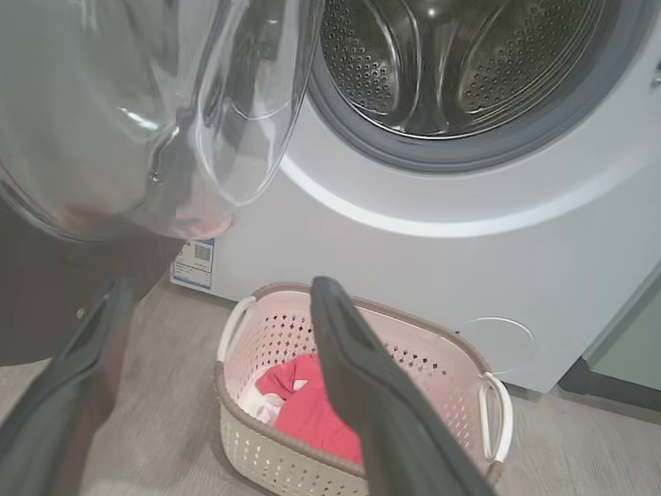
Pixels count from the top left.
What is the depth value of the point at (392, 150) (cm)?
59 centimeters
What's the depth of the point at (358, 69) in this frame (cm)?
57 centimeters
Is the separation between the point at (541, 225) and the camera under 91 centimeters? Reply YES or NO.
YES
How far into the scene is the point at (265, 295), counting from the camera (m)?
0.60 meters
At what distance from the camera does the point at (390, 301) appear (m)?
0.69 meters
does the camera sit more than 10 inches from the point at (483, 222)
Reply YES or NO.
YES
